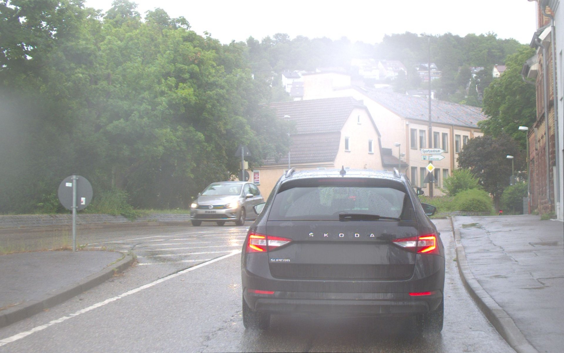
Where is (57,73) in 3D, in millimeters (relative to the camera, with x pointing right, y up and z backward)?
(-6553, 2905, -29570)

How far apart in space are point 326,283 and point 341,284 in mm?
162

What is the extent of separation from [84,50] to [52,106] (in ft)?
7.03

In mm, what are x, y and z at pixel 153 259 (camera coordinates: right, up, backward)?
(-2046, -1391, -16305)

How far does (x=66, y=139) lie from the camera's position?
2981 cm

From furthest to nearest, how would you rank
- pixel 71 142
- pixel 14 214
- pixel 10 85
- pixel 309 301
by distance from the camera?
1. pixel 71 142
2. pixel 10 85
3. pixel 14 214
4. pixel 309 301

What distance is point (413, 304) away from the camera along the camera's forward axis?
300 inches

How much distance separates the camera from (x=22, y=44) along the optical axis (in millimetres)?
27179

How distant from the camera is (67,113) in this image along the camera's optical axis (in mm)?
30414

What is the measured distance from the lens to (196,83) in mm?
40347

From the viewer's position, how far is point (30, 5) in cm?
2729

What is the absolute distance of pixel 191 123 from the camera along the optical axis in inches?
1695

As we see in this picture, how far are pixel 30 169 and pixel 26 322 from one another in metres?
20.7

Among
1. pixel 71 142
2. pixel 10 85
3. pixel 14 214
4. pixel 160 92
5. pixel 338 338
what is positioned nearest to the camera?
pixel 338 338

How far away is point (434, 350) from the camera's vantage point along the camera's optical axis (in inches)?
317

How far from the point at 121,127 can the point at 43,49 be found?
387 centimetres

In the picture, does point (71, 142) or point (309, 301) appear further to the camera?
point (71, 142)

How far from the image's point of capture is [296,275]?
25.6 ft

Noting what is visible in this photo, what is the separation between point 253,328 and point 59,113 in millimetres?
23072

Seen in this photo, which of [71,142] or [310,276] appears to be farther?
[71,142]

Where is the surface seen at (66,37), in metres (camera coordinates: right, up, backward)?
(-6.43, 4.04, -30.22)

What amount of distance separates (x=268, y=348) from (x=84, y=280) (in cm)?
438
